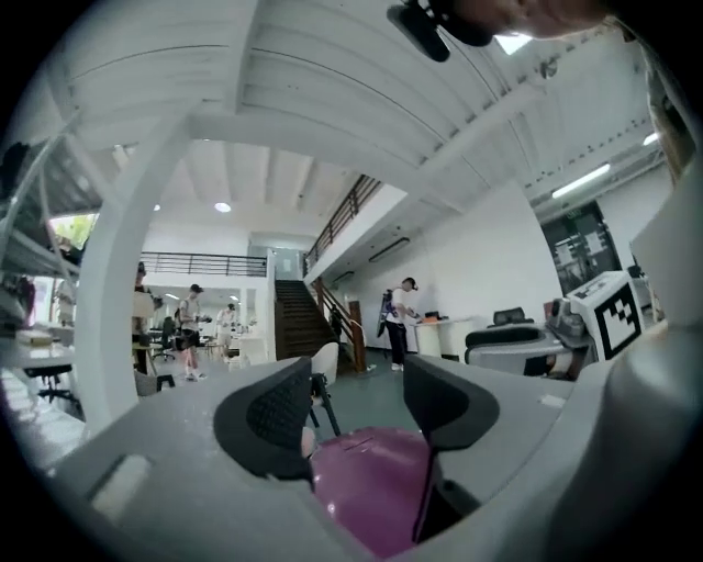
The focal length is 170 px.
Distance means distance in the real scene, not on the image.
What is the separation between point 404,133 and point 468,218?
5.866 feet

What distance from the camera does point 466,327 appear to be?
6.872 feet

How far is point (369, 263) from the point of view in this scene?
4416mm

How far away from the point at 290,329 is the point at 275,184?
4.02m

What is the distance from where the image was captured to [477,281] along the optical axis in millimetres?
2222

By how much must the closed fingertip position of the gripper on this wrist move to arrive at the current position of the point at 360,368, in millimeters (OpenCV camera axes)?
(109, 1615, 2648)

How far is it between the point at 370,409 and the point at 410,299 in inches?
89.90

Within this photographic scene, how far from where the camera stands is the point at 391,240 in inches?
139.12

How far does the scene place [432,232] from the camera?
9.679 feet

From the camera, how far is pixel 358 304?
3.09m

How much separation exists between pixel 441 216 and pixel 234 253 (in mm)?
6012

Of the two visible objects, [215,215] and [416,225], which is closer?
[416,225]

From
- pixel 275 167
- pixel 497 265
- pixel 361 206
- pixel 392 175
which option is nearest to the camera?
pixel 392 175

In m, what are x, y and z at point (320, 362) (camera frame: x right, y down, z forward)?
(-0.254, 0.647, 1.137)

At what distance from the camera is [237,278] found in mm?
4559

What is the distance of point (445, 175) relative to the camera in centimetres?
184.2

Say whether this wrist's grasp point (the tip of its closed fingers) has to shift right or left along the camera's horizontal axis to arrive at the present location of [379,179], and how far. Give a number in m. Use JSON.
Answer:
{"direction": "right", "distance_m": 0.267}

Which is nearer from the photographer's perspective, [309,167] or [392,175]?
[392,175]

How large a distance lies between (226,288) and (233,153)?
374.8cm

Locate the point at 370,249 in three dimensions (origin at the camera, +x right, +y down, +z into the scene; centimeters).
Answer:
(38.5, -62.1, 384.3)

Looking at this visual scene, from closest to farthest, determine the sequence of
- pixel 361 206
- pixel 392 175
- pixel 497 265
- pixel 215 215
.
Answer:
pixel 392 175 → pixel 497 265 → pixel 361 206 → pixel 215 215

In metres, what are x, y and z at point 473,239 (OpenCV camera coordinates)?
(1.907, -0.579, 2.278)

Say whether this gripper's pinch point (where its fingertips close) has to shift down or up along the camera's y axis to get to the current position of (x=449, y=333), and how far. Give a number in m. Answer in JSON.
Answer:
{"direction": "down", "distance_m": 0.927}

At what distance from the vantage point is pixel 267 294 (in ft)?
7.72

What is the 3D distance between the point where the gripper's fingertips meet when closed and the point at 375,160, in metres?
1.76

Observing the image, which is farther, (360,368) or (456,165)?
(360,368)

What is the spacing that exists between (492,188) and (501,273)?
52.84 inches
